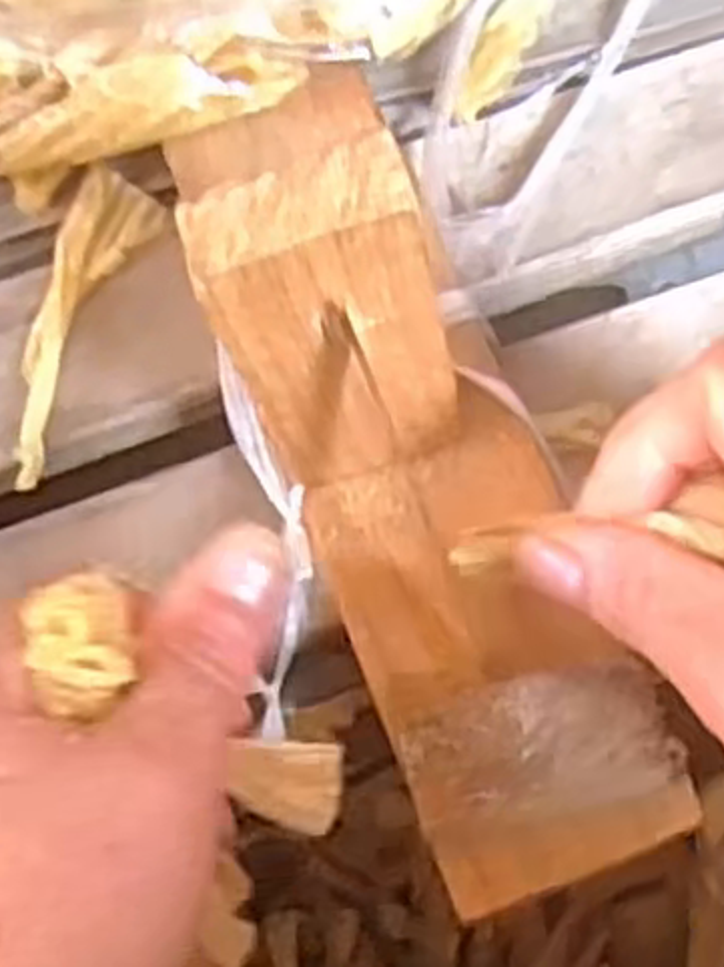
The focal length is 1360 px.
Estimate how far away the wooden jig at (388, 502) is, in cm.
27.6
